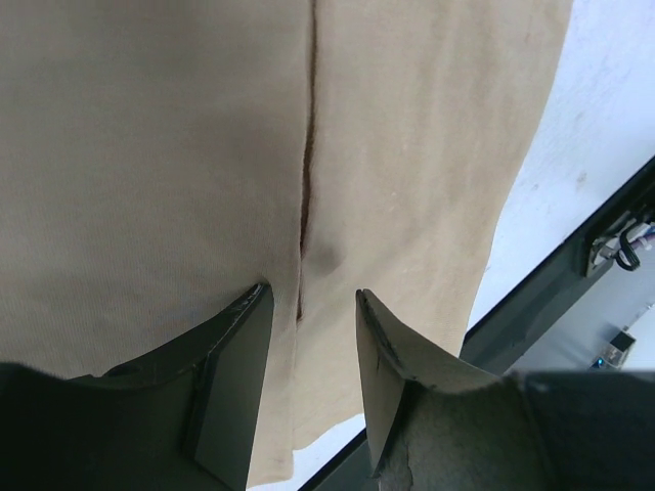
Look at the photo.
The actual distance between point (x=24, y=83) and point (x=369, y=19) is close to 8.9 centimeters.
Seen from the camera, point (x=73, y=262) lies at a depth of 10.8 centimeters.
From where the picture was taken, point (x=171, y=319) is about 13.5 centimeters away.
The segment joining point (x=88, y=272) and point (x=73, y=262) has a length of 0.5 centimeters.
